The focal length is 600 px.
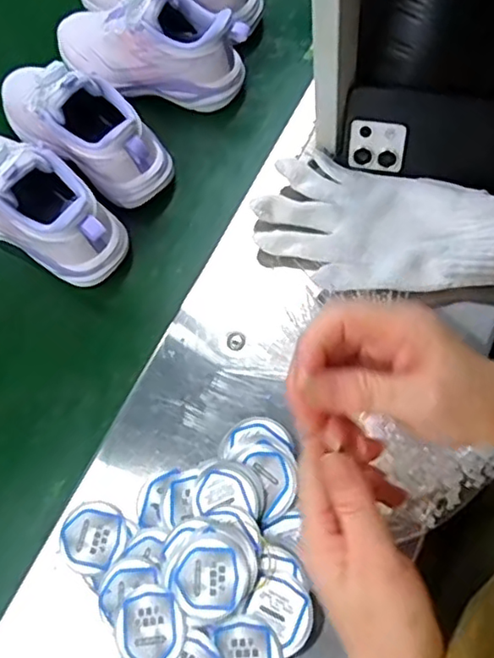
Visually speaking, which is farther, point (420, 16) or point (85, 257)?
point (85, 257)

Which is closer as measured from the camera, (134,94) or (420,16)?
(420,16)

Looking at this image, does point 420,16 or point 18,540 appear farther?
point 18,540

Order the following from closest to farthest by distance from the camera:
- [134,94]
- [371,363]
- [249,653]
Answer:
[371,363] → [249,653] → [134,94]

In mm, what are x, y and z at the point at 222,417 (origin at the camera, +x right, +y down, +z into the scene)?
(-18, 65, 462)

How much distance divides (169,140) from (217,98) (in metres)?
0.07

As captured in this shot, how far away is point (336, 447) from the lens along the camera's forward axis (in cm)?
30.5

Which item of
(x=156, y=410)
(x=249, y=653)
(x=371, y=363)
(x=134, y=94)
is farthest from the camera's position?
(x=134, y=94)

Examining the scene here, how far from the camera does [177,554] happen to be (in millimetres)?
417

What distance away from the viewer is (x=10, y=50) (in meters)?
0.65

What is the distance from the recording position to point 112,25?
0.57m

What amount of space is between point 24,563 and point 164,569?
0.406 feet

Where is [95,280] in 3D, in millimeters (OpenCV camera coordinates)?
(-133, -43, 530)

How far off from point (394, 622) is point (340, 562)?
0.111ft

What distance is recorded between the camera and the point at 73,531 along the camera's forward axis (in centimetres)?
44.4

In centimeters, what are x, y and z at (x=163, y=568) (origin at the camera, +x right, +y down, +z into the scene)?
(-5.5, 15.8, 41.9)

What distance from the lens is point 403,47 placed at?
44.8 cm

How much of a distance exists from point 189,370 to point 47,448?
131 millimetres

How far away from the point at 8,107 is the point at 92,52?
0.330 feet

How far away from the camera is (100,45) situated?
1.901 feet

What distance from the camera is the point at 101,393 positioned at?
50.2 centimetres

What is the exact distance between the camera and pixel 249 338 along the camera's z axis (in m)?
0.48

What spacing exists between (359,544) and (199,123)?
0.44m
